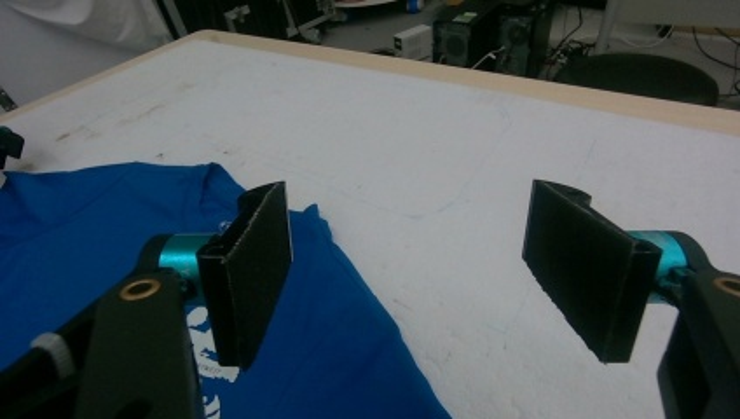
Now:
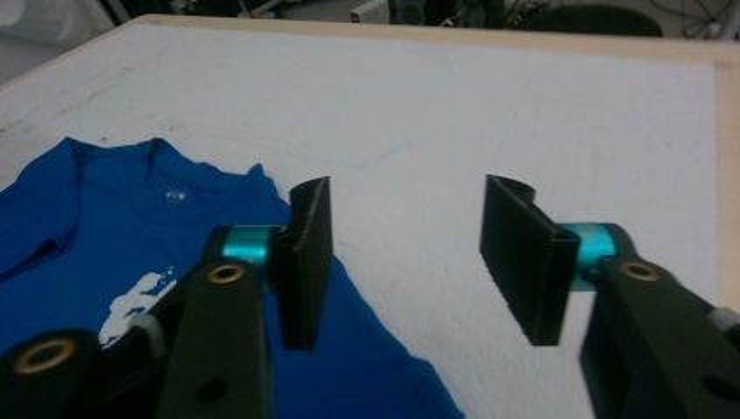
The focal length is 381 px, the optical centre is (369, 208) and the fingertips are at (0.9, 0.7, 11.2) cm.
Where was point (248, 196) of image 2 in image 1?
[303, 237]
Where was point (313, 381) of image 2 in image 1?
out of view
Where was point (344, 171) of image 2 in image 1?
[400, 221]
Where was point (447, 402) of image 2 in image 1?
out of view
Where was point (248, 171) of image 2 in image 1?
[304, 210]
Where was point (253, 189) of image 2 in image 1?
[308, 230]
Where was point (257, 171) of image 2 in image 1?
[312, 211]
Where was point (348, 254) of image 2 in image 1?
[402, 313]
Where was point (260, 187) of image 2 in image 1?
[315, 229]
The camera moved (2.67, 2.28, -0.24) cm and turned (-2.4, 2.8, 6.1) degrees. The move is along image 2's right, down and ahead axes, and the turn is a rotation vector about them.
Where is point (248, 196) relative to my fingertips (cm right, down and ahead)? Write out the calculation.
In image 1: (303, 237)
Lens distortion: small
With the camera's turn undone = (303, 237) rotated by (2.4, -2.8, -6.1) degrees = (287, 229)
Disparity in x = 287 - 248 = 39 px
Pixels from centre = 287 - 369 = -82 px
Depth = (focal length * move right - pixels from centre * move ahead) / disparity = (381 * 2.67 - (-82) * (-0.24)) / 39 = (1017.27 - 19.68) / 39 = 997.59 / 39 = 25.6 cm
Right of the camera = (x - centre x) * depth / focal length = (248 - 369) * 25.6 / 381 = -8.1 cm
Down from the camera = (y - centre y) * depth / focal length = (196 - 208) * 25.6 / 381 = -0.8 cm
From the fingertips = (right, down, depth) - fingertips = (-8.1, -0.8, 25.6) - (0.9, 0.7, 11.2) = (-9.0, -1.5, 14.4) cm
Is that point where the fingertips would close? no
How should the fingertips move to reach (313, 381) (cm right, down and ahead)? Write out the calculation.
In image 1: out of view, so can't triangulate
Depth by eye: about 17.7 cm
Right of the camera = (x - centre x) * depth / focal length = (313 - 369) * 17.7 / 381 = -2.6 cm
Down from the camera = (y - centre y) * depth / focal length = (381 - 208) * 17.7 / 381 = 8.0 cm
From the fingertips = (right, down, depth) - fingertips = (-2.6, 8.0, 17.7) - (0.9, 0.7, 11.2) = (-3.5, 7.3, 6.5) cm
Is that point where the fingertips would close? no
